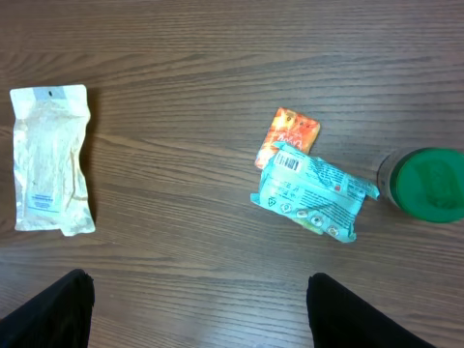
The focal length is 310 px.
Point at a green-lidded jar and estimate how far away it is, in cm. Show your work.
Position in the image: (429, 177)
Opposite edges: (431, 148), (431, 221)
Apparent size = 221 - 148 = 73 px
Actual size ≈ 6.4 cm
Depth = focal length * actual size / apparent size = 310 * 6.4 / 73 = 27.2 cm
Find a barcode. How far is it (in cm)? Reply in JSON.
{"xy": [285, 160], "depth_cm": 34.7}
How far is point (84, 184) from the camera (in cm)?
46.5
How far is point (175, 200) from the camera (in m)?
0.441
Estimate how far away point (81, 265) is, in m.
0.499
